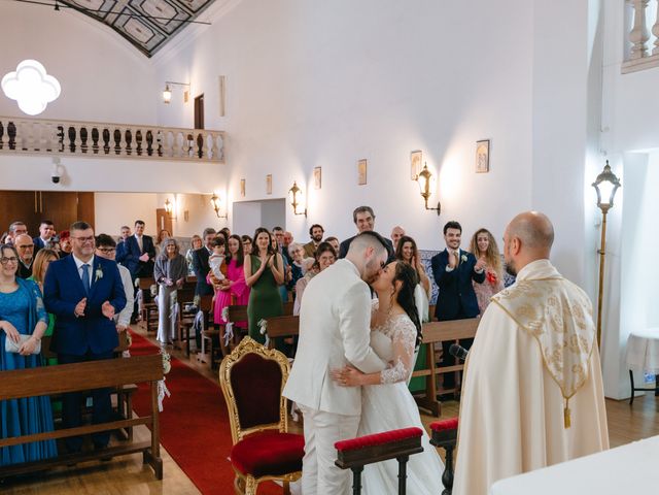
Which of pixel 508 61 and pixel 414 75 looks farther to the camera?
pixel 414 75

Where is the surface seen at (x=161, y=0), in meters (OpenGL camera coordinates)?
(-4.29, 6.28, -16.27)

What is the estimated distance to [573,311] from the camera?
2551 mm

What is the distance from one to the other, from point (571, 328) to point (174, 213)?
17.6 m

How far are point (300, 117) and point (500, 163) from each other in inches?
221

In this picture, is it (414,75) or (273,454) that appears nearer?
(273,454)

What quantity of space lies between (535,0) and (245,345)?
5278mm

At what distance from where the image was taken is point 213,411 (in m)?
6.24

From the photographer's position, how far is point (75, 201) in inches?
719

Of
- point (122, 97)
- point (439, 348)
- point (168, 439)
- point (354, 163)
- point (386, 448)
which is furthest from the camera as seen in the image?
point (122, 97)

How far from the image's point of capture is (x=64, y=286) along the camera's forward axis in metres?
4.80

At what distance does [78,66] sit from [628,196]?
658 inches

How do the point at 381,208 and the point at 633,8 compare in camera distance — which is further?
the point at 381,208

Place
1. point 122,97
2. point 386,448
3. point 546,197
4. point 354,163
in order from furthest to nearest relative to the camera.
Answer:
point 122,97 > point 354,163 > point 546,197 > point 386,448

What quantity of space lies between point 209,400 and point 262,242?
1736 millimetres

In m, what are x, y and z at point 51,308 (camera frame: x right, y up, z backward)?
(-2.05, -0.45, -4.73)

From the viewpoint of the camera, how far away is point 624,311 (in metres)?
6.62

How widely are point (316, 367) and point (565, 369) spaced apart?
3.81 feet

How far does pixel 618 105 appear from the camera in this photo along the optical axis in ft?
21.1

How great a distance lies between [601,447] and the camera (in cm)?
265

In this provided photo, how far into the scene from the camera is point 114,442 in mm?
5406

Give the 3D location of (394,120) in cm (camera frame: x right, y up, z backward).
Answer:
(98, 191, -960)

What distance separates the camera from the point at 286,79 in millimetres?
12828
